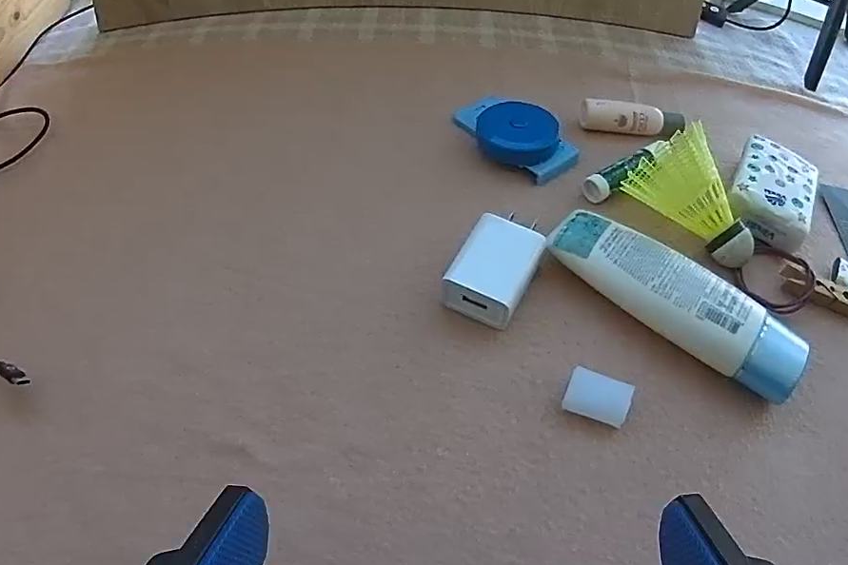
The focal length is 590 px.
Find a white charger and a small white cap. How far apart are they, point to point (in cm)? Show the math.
White charger: pixel (489, 275), depth ≈ 26.7 cm
Small white cap: pixel (595, 396), depth ≈ 25.1 cm
Difference in the image plane ≈ 7.1 cm
Depth difference = 26.7 − 25.1 = 1.6 cm
Distance = √(difference in the image plane² + depth difference²) = √(7.1² + 1.6²) = 7.3 cm
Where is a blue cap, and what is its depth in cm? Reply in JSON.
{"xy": [775, 360], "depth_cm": 24.8}
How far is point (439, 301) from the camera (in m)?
0.284
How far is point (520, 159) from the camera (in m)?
0.322
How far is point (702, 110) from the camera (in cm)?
38.6
